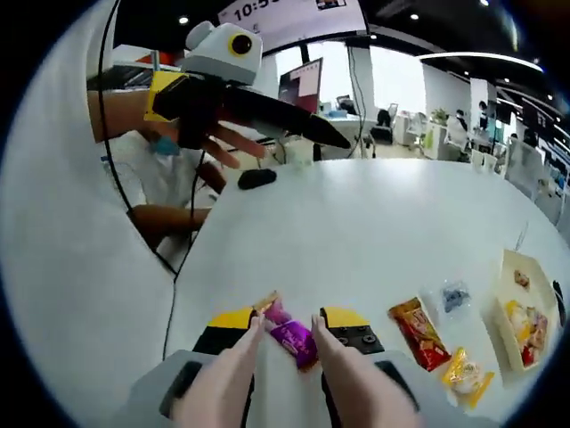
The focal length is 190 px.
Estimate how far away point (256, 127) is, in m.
0.184
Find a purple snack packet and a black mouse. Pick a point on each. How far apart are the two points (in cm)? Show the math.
Purple snack packet: pixel (294, 336), depth ≈ 14.4 cm
Black mouse: pixel (252, 178), depth ≈ 44.8 cm
Offset in the image plane ≈ 22.6 cm
Depth offset = 44.8 - 14.4 = 30.4 cm
Distance = sqrt(offset in the image plane^2 + depth offset^2) = sqrt(22.6^2 + 30.4^2) = 37.9 cm
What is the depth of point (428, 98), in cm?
324.4
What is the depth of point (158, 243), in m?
0.366
